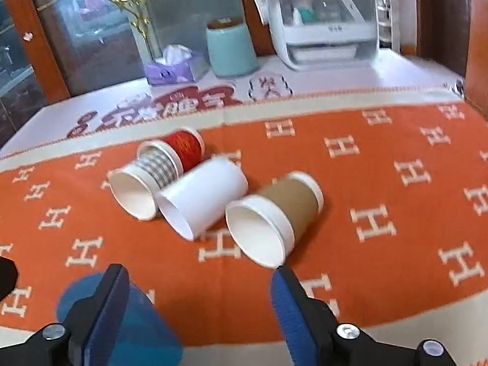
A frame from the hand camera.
From which side of the photo should a sideways-moving cover start so that the red patterned cup at column 184, row 146 stays visible longer than the brown-sleeved cup at column 276, row 227, left or right?
right
If you cut the photo vertically between the brown-sleeved cup at column 276, row 227 and the red patterned cup at column 184, row 146, would the red patterned cup at column 184, row 146 be on the right-hand piece?
no
If a level laser beam moves upward across the image from its bottom, which of the teal canister or the brown-sleeved cup at column 276, row 227 does it cross first?
the brown-sleeved cup
If objects were handed over in order from the top of the image to the bottom, which of the teal canister or the brown-sleeved cup at column 276, row 227 would be handed over first?
the teal canister
If the teal canister were moved to exactly where the brown-sleeved cup at column 276, row 227 is, would it look smaller in the photo?
no
